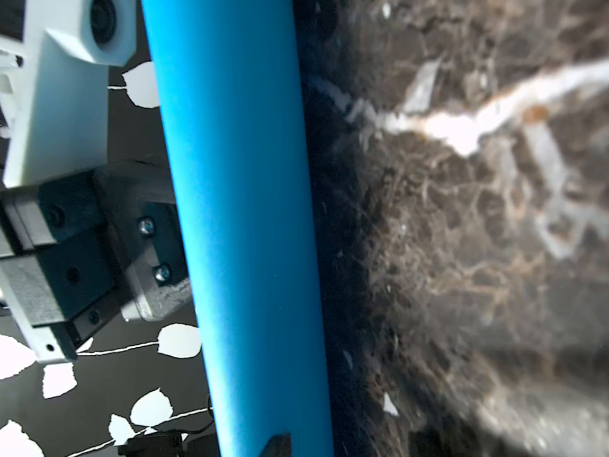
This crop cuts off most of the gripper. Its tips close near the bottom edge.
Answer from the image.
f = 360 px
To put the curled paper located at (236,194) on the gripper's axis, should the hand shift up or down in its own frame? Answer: up
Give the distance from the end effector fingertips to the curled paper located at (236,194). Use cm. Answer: 6.9
